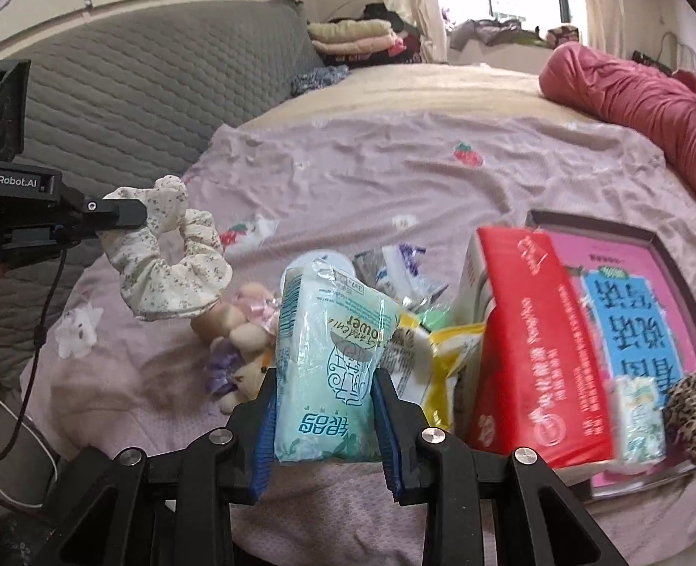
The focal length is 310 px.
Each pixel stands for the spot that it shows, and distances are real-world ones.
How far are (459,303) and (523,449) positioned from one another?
6.53 inches

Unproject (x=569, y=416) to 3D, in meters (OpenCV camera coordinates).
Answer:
(0.109, 0.063, 0.111)

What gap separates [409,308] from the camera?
0.830 feet

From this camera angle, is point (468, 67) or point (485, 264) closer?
point (485, 264)

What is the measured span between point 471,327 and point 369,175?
1.201ft

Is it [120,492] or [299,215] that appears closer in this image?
[120,492]

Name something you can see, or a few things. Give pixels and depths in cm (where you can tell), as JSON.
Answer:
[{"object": "tray", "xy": [676, 275]}, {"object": "tissue pack", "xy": [330, 360], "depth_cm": 10.4}]

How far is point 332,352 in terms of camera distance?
0.348 ft

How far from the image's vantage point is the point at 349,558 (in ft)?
0.502

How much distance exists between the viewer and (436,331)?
0.190 m

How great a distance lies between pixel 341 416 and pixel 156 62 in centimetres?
96.5

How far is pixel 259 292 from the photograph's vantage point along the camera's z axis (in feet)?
0.798

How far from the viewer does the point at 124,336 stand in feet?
1.002

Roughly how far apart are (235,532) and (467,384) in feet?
0.669

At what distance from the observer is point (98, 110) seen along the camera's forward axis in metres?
0.443

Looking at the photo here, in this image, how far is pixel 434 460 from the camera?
6.9cm

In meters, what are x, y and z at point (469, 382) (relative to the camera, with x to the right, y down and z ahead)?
(0.073, 0.058, 0.168)

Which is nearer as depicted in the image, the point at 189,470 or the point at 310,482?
the point at 189,470
